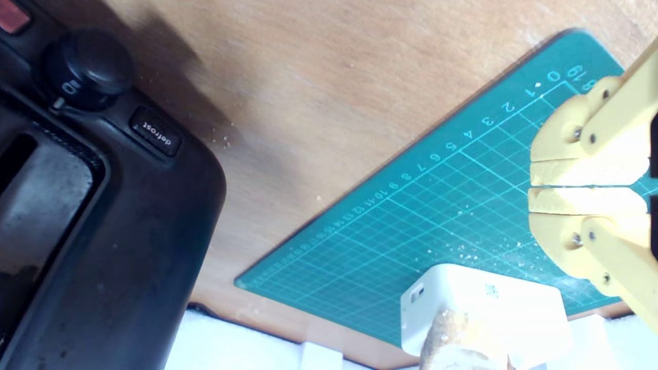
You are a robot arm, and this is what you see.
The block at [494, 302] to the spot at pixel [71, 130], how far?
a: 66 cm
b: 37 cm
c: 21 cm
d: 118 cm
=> b
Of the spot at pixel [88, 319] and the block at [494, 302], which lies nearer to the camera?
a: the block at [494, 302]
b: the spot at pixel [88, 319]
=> b
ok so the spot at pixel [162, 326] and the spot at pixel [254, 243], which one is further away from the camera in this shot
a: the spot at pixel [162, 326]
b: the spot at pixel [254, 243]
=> b
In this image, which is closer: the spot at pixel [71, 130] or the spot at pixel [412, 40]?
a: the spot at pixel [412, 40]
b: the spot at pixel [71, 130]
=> b
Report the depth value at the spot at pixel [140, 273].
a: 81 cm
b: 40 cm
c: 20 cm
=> c
